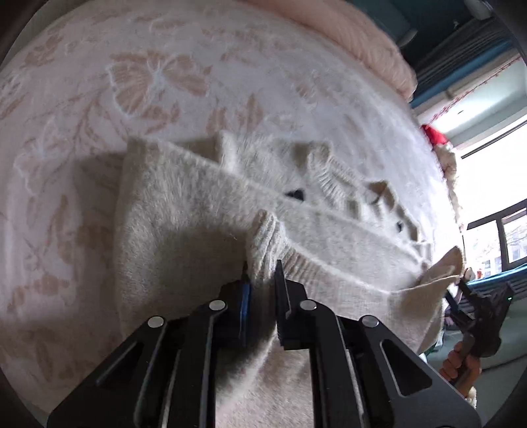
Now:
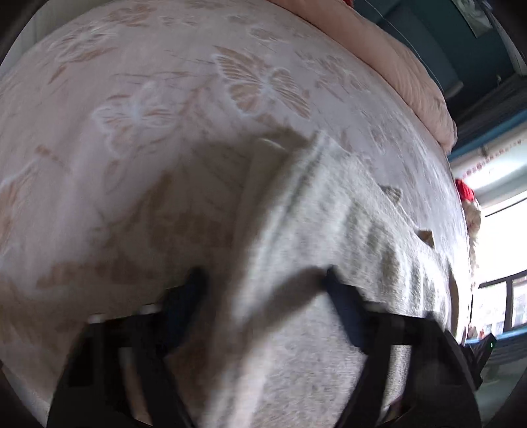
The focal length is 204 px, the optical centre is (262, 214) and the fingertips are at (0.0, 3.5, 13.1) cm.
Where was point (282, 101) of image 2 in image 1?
[175, 87]
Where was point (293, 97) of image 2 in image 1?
[188, 79]
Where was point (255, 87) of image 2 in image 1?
[144, 83]
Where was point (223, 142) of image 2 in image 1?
[107, 152]
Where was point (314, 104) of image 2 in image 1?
[216, 78]
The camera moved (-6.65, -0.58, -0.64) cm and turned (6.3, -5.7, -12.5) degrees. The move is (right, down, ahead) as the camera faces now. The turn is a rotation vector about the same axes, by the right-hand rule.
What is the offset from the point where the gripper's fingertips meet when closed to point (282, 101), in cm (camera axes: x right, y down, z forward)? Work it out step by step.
Same point in image 1: (175, 87)
Lens distortion: too large to triangulate
Estimated depth ≈ 19.2 cm
Right of the camera ≈ 2.2 cm
Down from the camera ≈ -12.1 cm
Offset = (right, down, depth) - fingertips = (2.2, -12.1, 19.2) - (0.0, 3.5, 13.1) = (2.2, -15.6, 6.1) cm
Would the fingertips close on that exact spot? no
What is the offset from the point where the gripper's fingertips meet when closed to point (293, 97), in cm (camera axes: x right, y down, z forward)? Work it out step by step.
Same point in image 1: (188, 79)
Lens distortion: too large to triangulate
Estimated depth ≈ 20.5 cm
Right of the camera ≈ 3.6 cm
Down from the camera ≈ -13.6 cm
Offset = (right, down, depth) - fingertips = (3.6, -13.6, 20.5) - (0.0, 3.5, 13.1) = (3.6, -17.1, 7.4) cm
Would the fingertips close on that exact spot? no
